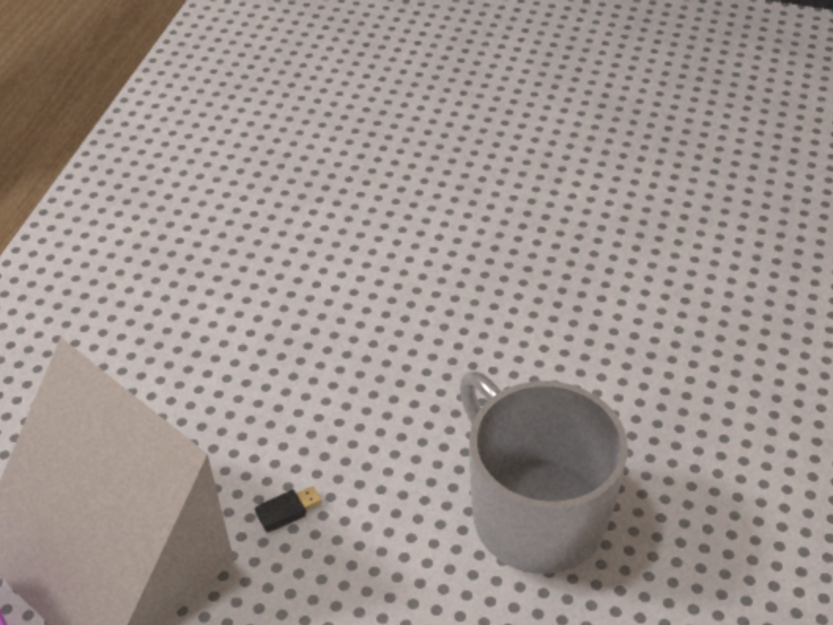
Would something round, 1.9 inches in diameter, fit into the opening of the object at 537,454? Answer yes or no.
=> yes
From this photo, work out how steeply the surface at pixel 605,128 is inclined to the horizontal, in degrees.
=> 0
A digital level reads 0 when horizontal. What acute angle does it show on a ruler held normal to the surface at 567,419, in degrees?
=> 2
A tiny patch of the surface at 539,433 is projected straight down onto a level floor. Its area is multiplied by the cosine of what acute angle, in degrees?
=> 87
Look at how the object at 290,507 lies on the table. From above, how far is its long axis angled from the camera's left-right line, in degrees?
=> 29
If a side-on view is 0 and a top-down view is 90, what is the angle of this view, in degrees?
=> 47
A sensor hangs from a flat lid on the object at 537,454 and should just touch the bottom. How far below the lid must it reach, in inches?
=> 2.8
